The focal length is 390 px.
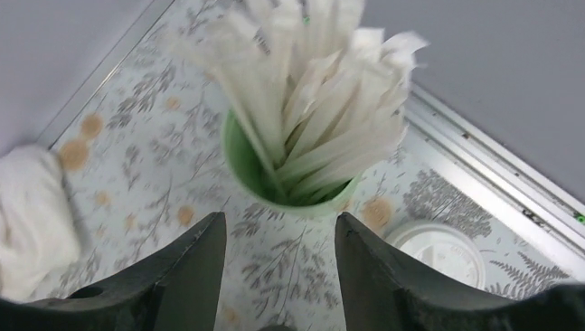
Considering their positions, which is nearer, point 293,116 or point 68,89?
point 293,116

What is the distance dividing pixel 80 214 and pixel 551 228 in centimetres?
52.1

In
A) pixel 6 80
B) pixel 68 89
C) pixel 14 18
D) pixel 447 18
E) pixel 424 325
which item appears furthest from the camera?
pixel 68 89

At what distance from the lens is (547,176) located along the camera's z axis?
0.440 m

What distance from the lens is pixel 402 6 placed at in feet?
1.214

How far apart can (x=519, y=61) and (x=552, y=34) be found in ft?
0.146

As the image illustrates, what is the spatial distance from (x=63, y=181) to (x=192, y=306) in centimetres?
44.5

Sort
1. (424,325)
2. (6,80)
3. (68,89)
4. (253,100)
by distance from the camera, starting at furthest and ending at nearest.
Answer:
(68,89), (6,80), (253,100), (424,325)

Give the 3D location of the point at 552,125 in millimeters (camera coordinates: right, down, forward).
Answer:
(238, -37, 362)

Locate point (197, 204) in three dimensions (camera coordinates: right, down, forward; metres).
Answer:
(-0.107, 0.044, 0.435)

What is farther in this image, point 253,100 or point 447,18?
point 447,18

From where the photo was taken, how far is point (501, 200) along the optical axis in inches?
16.26

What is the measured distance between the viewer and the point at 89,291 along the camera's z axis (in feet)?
0.263

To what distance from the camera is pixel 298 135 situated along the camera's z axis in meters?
0.276

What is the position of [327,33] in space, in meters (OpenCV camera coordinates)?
(0.018, -0.069, 0.208)

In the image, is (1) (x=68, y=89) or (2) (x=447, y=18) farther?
(1) (x=68, y=89)

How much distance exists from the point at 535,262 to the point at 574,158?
108mm

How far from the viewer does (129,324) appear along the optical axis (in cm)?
5.7

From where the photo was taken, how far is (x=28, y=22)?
14.96 inches

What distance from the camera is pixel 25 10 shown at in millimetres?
370

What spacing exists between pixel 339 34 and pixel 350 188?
10.5 centimetres

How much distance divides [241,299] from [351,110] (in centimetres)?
27.4

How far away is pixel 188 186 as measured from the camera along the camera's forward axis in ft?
1.442
